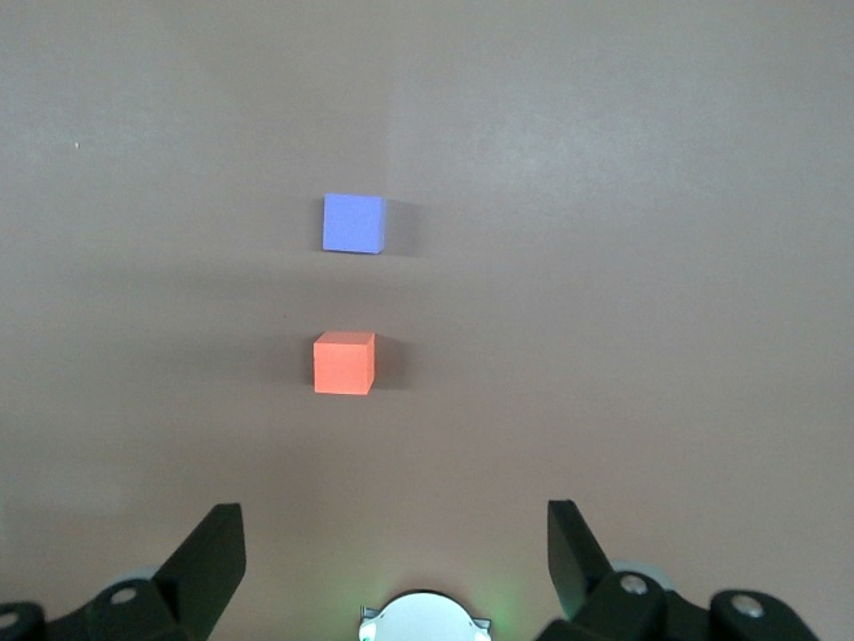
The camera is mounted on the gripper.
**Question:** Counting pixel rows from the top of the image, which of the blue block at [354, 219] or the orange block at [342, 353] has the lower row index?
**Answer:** The blue block.

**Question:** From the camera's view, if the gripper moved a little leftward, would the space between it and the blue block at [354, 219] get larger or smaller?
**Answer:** Smaller.

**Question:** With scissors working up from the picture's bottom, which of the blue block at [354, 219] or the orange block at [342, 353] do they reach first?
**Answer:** The orange block.

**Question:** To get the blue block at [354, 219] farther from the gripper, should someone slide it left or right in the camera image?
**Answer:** Left.

